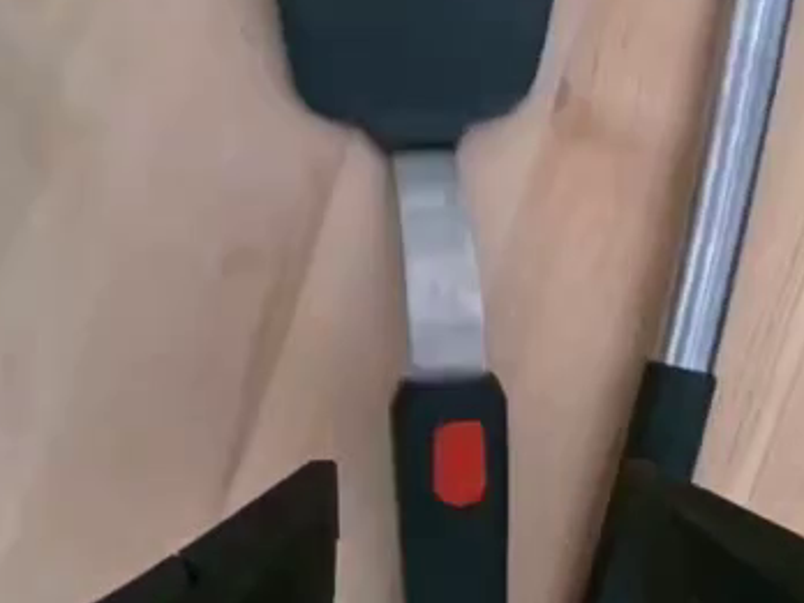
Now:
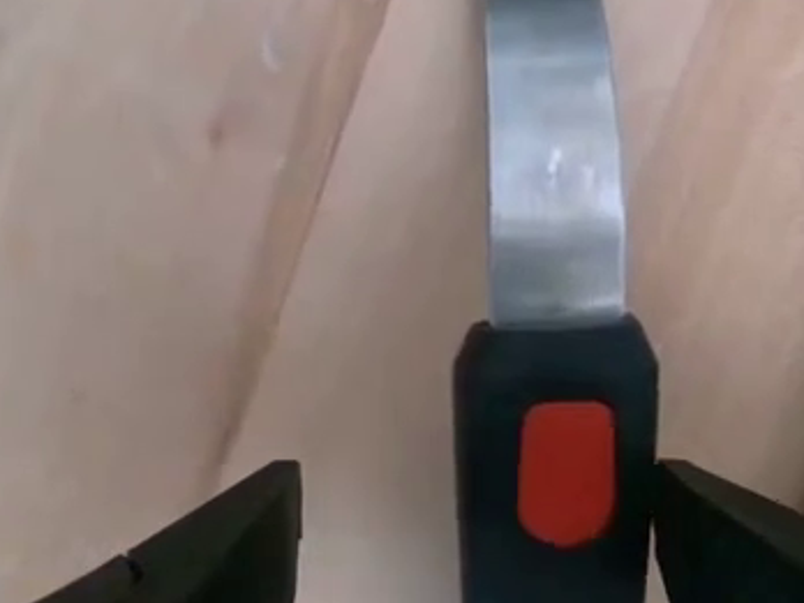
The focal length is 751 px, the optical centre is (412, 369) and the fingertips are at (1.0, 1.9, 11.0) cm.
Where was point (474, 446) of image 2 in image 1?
[404, 453]
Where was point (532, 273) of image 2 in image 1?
[433, 350]
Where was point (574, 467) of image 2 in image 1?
[464, 460]
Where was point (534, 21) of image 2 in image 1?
[426, 197]
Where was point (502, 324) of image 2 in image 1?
[418, 380]
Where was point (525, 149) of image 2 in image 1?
[425, 277]
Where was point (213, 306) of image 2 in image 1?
[226, 374]
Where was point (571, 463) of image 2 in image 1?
[463, 458]
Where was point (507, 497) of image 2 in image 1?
[426, 482]
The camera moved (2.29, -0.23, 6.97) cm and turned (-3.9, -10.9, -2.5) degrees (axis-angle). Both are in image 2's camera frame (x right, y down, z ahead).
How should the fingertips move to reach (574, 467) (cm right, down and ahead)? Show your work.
Same point in image 1: (464, 460)
Lens distortion: small
Corrected for the turn = (464, 460) rotated by (3.9, 10.9, 2.5) degrees = (607, 416)
Parallax in y = 416 − 467 = -51 px
Pixels from centre = 416 − 369 = 47 px
Depth = (focal length × move down − pixels from centre × move ahead) / parallax = (751 × (-0.23) − 47 × 6.97) / (-51) = (-172.73 − 327.59) / (-51) = -500.32 / (-51) = 9.8 cm
Right of the camera = (x − centre x) × depth / focal length = (574 − 412) × 9.8 / 751 = 2.1 cm
Down from the camera = (y − centre y) × depth / focal length = (467 − 369) × 9.8 / 751 = 1.3 cm
From the fingertips = (right, down, depth) − fingertips = (2.1, 1.3, 9.8) − (1.0, 1.9, 11.0) = (1.1, -0.6, -1.2) cm
Would the fingertips close on that exact spot? yes
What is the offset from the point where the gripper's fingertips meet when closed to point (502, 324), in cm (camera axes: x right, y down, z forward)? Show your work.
Same point in image 1: (418, 380)
Lens distortion: small
Corrected for the turn = (418, 380) rotated by (3.9, 10.9, 2.5) degrees = (564, 332)
Parallax in x = 564 − 502 = 62 px
Pixels from centre = 564 − 412 = 152 px
Depth = (focal length × move right − pixels from centre × move ahead) / parallax = (751 × 2.29 − 152 × 6.97) / 62 = (1719.79 − 1059.44) / 62 = 660.35 / 62 = 10.7 cm
Right of the camera = (x − centre x) × depth / focal length = (502 − 412) × 10.7 / 751 = 1.3 cm
Down from the camera = (y − centre y) × depth / focal length = (324 − 369) × 10.7 / 751 = -0.6 cm
From the fingertips = (right, down, depth) − fingertips = (1.3, -0.6, 10.7) − (1.0, 1.9, 11.0) = (0.3, -2.5, -0.3) cm
Would the fingertips close on that exact spot? no
